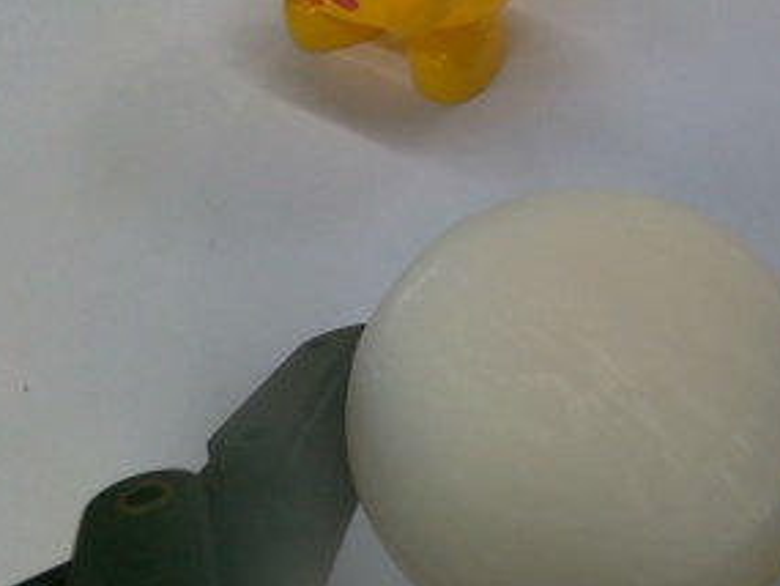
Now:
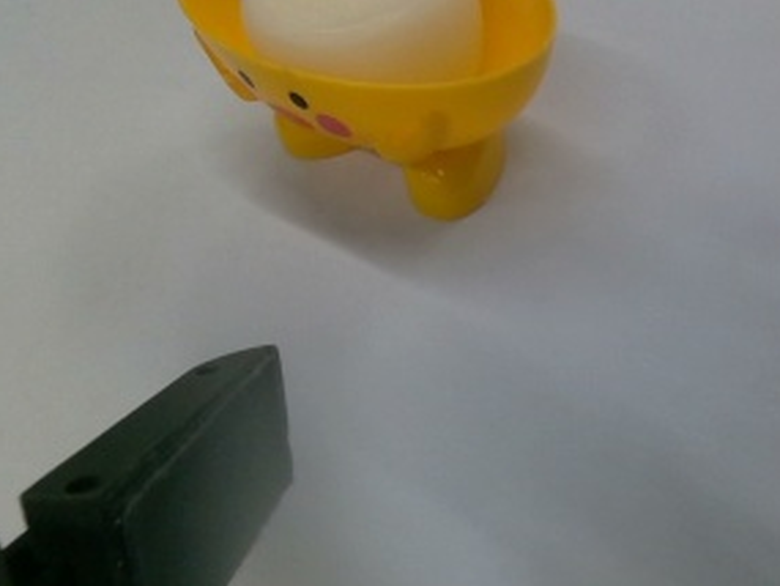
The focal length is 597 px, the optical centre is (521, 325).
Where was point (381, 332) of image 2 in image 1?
[388, 203]
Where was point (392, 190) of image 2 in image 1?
[397, 78]
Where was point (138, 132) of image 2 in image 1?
[150, 29]
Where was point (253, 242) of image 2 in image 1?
[265, 126]
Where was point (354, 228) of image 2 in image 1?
[361, 113]
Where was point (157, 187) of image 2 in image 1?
[171, 79]
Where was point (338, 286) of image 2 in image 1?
[346, 163]
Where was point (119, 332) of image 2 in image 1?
[141, 207]
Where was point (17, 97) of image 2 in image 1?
out of view
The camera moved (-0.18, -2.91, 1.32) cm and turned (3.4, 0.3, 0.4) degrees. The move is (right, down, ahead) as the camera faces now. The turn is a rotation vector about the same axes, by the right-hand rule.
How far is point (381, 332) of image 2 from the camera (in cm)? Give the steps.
Match in image 1: (388, 203)
Lens distortion: small
With the camera's turn undone = (388, 203) rotated by (-3.4, -0.3, -0.4) degrees = (385, 240)
Parallax in y = 240 - 332 = -92 px
Pixels from centre = 240 - 325 = -85 px
Depth = (focal length × move down - pixels from centre × move ahead) / parallax = (597 × (-2.91) - (-85) × 1.32) / (-92) = (-1737.27 - (-112.2)) / (-92) = -1625.07 / (-92) = 17.7 cm
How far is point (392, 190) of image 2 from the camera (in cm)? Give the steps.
Match in image 1: (397, 78)
Lens distortion: small
With the camera's turn undone = (397, 78) rotated by (-3.4, -0.3, -0.4) degrees = (395, 119)
Parallax in y = 119 - 190 = -71 px
Pixels from centre = 119 - 325 = -206 px
Depth = (focal length × move down - pixels from centre × move ahead) / parallax = (597 × (-2.91) - (-206) × 1.32) / (-71) = (-1737.27 - (-271.92)) / (-71) = -1465.35 / (-71) = 20.6 cm
